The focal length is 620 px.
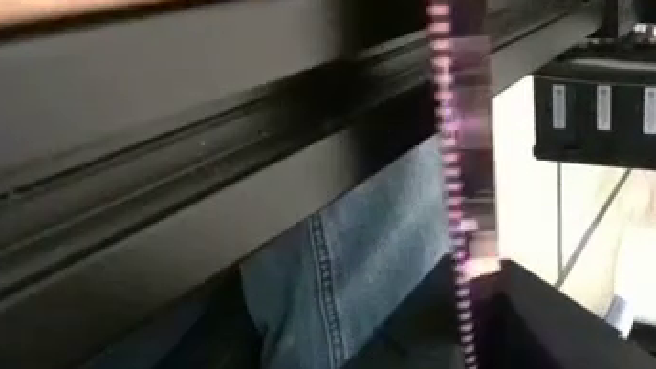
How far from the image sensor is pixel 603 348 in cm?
6.7

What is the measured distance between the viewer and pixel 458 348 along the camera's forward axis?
72 millimetres

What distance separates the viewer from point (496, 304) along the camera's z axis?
87mm

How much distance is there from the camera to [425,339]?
2.87 inches

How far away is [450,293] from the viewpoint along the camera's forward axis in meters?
0.088
